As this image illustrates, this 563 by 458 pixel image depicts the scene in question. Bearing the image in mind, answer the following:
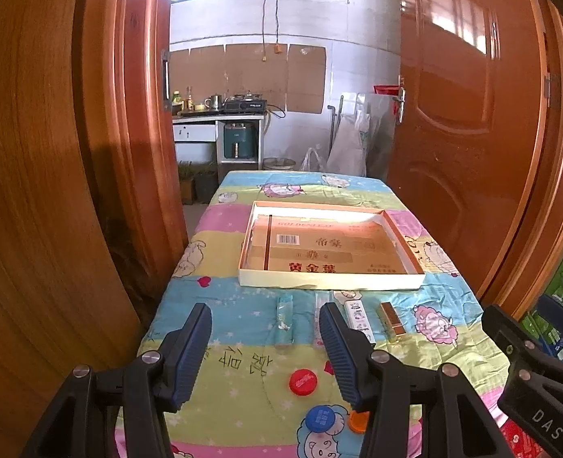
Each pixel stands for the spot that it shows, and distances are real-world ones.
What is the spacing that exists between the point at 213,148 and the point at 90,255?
6.628 feet

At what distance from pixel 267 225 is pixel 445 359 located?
402 millimetres

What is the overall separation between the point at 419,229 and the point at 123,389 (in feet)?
2.088

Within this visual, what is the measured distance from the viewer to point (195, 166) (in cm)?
206.0

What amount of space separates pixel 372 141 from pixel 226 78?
138.4 centimetres

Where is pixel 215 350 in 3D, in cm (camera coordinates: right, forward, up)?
(-7.8, 26.3, -14.3)

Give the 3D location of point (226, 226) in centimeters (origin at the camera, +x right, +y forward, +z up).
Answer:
(-11.3, 50.1, 0.5)

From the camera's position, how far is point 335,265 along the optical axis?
0.412 metres

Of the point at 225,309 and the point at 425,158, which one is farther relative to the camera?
the point at 425,158

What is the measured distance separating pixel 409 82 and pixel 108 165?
4.011ft

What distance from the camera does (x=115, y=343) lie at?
0.220m

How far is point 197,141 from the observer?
1766 millimetres

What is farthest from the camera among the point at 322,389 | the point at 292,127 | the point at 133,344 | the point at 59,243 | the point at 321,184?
the point at 292,127

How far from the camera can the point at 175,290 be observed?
1.117 feet

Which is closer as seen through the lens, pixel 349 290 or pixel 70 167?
pixel 70 167

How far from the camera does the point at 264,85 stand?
6.493 feet

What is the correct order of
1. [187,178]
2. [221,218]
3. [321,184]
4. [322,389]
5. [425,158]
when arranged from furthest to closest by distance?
[187,178], [425,158], [321,184], [221,218], [322,389]

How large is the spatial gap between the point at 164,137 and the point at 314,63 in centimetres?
212.4

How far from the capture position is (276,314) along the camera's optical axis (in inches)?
12.56

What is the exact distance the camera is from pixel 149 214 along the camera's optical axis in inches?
12.53

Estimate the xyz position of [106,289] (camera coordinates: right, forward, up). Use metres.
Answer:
(-0.190, 0.215, -0.063)

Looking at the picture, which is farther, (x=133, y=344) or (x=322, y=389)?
(x=133, y=344)

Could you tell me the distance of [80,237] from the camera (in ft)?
0.572
